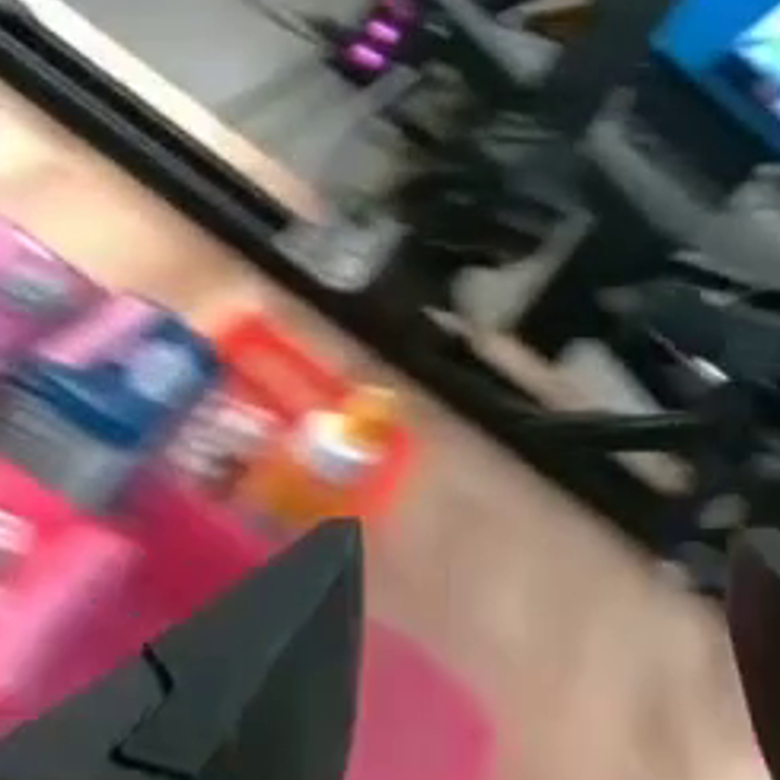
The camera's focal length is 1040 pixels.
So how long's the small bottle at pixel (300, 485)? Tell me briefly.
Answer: I'd say 6.8 cm.
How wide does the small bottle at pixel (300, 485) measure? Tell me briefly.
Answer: It's about 3.2 cm across.
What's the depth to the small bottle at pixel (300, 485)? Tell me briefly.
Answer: I'd say 39.7 cm.
